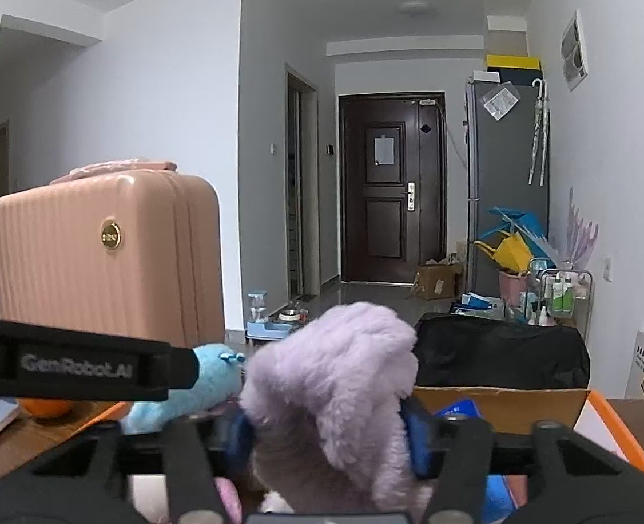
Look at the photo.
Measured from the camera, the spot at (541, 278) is 1666 mm away.
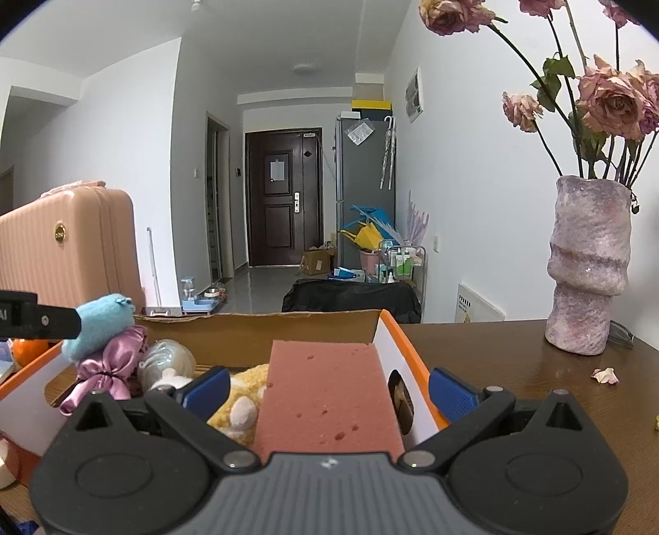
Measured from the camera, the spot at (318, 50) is 2512 mm away.
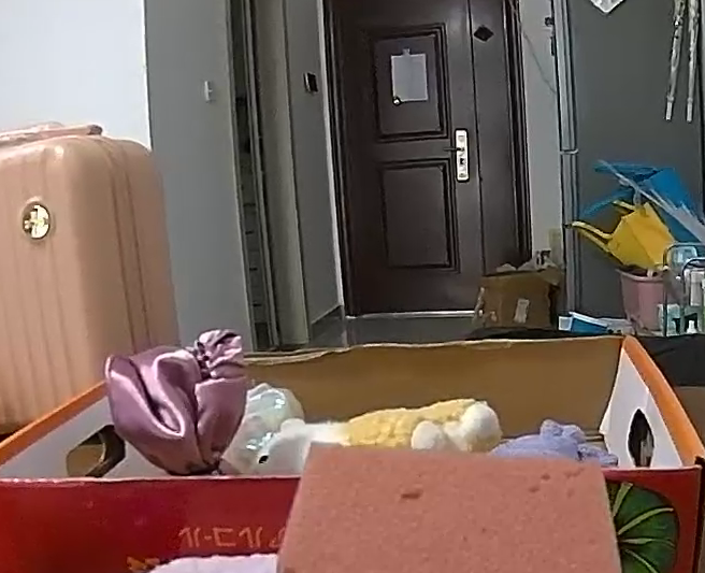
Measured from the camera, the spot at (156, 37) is 2915 mm away.
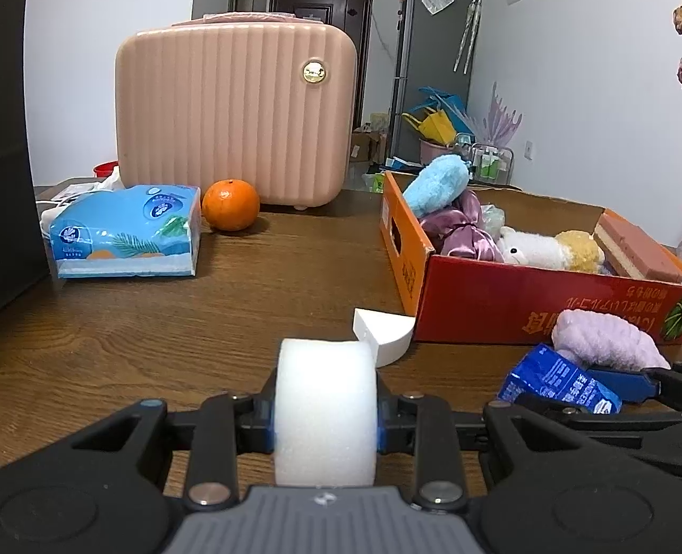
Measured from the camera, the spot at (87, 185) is 558 mm away.
